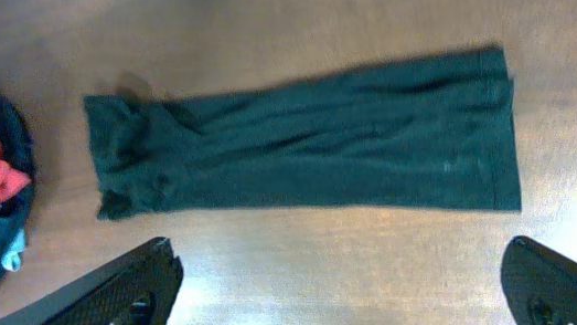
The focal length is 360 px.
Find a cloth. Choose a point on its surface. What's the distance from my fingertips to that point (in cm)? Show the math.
Where the fingertips would meet: pixel (337, 256), depth ≈ 9.5 cm
Cloth: pixel (12, 254), depth ≈ 58.0 cm
Forward = object depth − fingertip depth = 58.0 − 9.5 = 48.5 cm
Right of the fingertips ≈ -53.2 cm
Down from the fingertips ≈ 17.7 cm
Straight-line distance = √(forward² + right² + down²) = √(48.5² + (-53.2)² + 17.7²) = 74.1 cm
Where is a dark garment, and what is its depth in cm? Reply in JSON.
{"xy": [389, 135], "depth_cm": 38.5}
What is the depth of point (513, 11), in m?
0.358
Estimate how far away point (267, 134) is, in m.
0.434
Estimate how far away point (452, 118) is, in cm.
36.5
